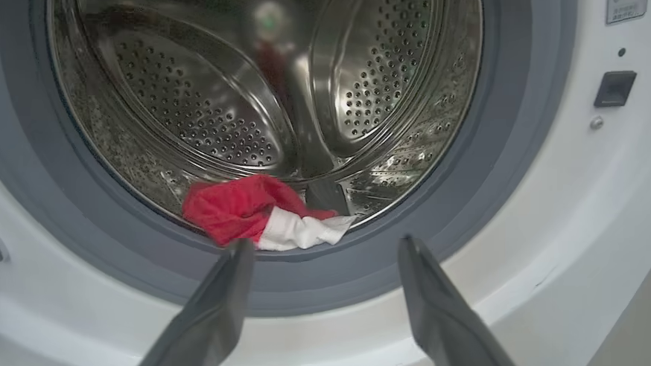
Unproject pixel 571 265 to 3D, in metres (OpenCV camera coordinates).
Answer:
(0.191, 0.065, 0.273)

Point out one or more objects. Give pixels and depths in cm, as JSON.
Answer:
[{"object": "steel drum", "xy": [266, 78], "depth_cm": 53.6}]

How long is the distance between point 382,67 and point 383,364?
406mm

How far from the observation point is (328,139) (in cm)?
58.2

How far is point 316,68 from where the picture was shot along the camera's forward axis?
534mm

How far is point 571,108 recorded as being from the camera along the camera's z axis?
227 millimetres

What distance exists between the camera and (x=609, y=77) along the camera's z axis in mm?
219

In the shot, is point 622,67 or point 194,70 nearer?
point 622,67

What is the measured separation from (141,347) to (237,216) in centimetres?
12.8

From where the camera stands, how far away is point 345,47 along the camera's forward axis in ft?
1.721

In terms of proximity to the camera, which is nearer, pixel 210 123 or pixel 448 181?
pixel 448 181

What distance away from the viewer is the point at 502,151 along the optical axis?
236 millimetres

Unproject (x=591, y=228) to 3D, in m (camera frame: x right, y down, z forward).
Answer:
(0.197, 0.034, 0.262)

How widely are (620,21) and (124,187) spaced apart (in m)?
0.346

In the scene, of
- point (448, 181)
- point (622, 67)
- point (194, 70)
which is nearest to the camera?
point (622, 67)

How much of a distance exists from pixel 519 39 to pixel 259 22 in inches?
14.95

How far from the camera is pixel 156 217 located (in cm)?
29.2

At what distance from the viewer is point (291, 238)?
32.8cm
